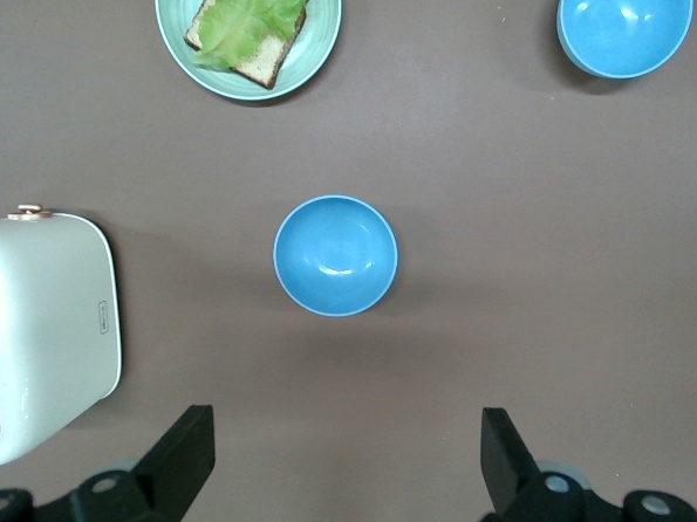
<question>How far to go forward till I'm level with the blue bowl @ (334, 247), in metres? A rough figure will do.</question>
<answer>0.37 metres</answer>
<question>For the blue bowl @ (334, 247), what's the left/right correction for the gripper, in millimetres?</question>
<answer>42 millimetres to the left</answer>
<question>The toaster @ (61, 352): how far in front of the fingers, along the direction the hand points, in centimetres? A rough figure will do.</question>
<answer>28 centimetres</answer>
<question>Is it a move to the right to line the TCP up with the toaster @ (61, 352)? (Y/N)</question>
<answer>N</answer>
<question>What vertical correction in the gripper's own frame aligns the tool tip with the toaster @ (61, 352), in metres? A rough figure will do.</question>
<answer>0.07 metres down</answer>
